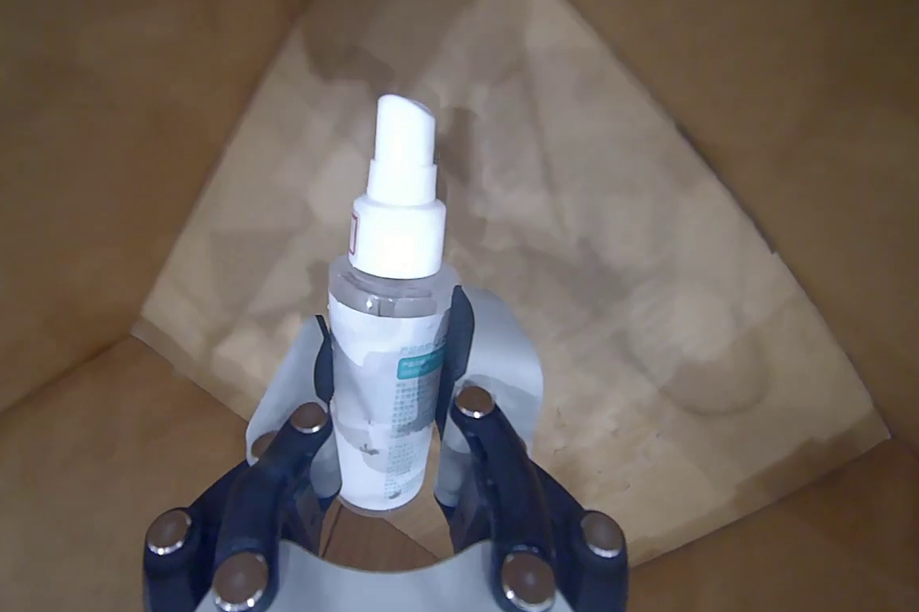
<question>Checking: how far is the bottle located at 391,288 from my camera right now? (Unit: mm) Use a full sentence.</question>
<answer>The distance from the camera to the bottle located at 391,288 is 98 mm.</answer>
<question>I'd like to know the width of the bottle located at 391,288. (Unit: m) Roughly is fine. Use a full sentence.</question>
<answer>The width across the bottle located at 391,288 works out to 0.03 m.</answer>
